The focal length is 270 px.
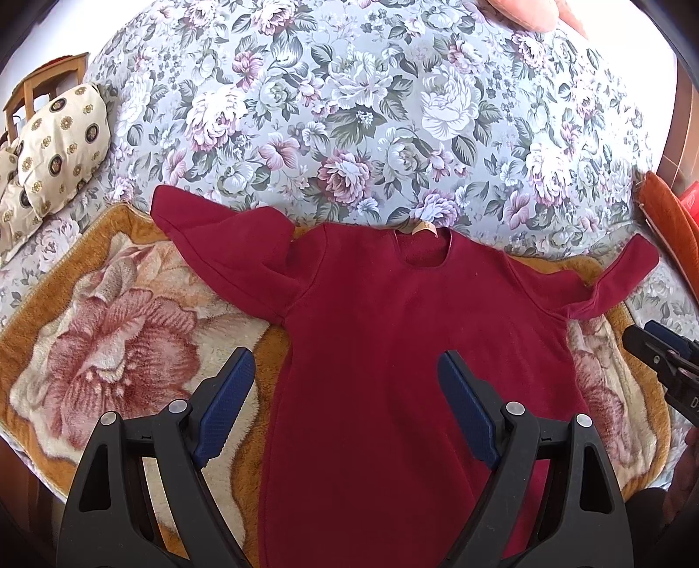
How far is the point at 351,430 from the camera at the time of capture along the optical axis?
0.198 meters

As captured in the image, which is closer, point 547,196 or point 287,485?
point 287,485

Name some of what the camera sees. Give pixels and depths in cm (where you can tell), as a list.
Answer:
- grey floral bedspread (371, 109): 34.6 cm
- rose-patterned blanket (113, 323)
- wooden chair (39, 88)

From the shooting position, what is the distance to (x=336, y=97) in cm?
34.4

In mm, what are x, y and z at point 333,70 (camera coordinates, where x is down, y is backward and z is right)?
(-341, -325, -21)

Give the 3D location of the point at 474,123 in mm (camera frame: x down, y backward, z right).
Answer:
(-268, -348, 211)

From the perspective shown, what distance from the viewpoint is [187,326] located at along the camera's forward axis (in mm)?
260

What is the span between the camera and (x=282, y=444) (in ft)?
0.603

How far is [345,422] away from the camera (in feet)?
0.660

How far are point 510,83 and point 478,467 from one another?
0.551 m

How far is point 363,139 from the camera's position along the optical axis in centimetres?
36.0

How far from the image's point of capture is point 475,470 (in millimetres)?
168

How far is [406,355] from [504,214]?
0.316 metres

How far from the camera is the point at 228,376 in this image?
0.089 meters

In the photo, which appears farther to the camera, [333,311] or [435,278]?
[435,278]

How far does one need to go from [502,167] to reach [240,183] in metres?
0.435

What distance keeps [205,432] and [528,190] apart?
0.522 m

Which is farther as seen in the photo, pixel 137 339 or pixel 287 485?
pixel 137 339
